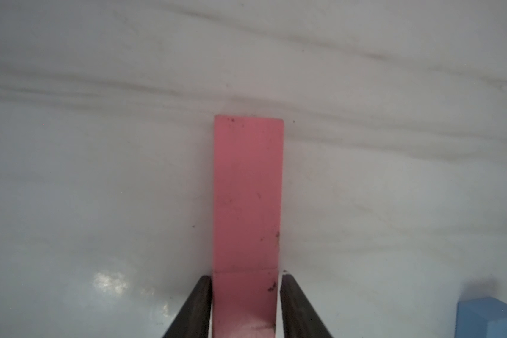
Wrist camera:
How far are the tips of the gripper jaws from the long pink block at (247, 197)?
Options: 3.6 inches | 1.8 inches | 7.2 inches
1.8 inches
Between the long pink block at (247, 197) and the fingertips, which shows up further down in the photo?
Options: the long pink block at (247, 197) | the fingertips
the fingertips
